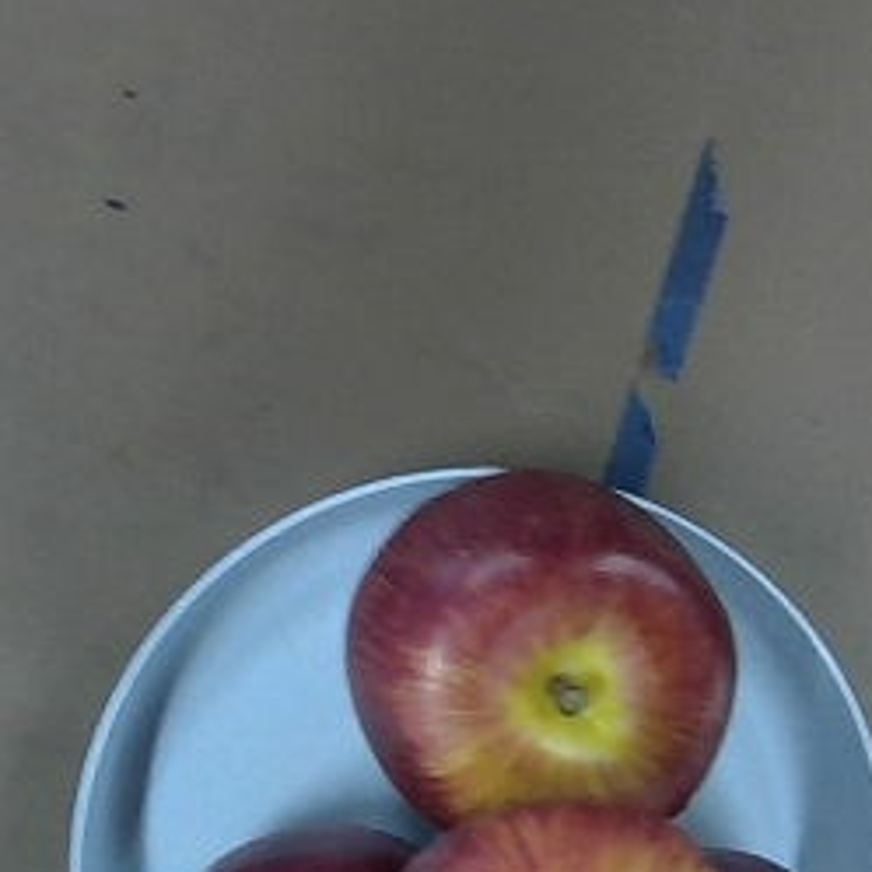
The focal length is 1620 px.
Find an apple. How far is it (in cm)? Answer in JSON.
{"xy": [537, 635], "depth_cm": 30.2}
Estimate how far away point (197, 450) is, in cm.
36.7
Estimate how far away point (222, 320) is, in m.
0.363
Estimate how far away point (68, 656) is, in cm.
37.1
